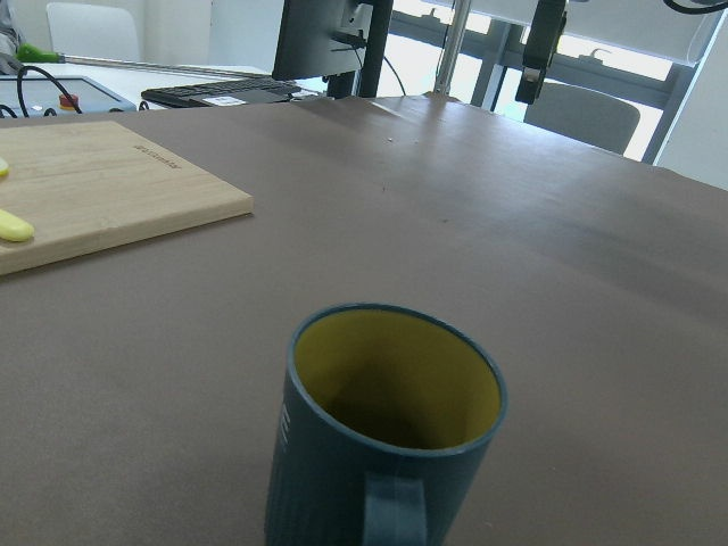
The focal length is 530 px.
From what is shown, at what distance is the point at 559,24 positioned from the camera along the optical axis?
51.8 centimetres

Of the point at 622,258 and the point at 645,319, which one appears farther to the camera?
the point at 622,258

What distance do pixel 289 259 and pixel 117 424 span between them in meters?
0.21

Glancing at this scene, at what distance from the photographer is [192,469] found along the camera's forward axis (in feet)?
0.82

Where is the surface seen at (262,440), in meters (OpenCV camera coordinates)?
(-0.053, 0.085, 0.272)

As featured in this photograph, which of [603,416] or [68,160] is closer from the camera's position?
[603,416]

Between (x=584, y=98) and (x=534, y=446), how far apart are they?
7.126ft

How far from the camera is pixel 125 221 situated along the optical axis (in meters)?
0.41

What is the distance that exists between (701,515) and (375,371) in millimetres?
209

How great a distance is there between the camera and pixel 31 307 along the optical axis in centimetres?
32.4

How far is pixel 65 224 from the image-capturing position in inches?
15.17

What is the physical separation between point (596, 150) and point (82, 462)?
119.3 centimetres

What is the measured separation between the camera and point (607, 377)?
0.39 metres

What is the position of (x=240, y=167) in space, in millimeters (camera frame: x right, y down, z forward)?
(-144, -126, 615)

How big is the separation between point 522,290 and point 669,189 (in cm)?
67.9

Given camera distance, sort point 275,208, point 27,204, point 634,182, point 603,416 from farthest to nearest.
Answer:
point 634,182
point 275,208
point 27,204
point 603,416

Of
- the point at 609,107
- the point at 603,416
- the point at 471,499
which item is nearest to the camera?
the point at 471,499

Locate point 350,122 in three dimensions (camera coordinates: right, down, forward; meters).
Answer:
(-0.024, -0.267, 0.917)

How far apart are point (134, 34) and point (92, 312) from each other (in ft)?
7.13

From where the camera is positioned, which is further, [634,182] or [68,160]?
[634,182]

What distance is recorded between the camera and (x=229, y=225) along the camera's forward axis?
0.48 m

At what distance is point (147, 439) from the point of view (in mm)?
258

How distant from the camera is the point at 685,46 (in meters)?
2.06
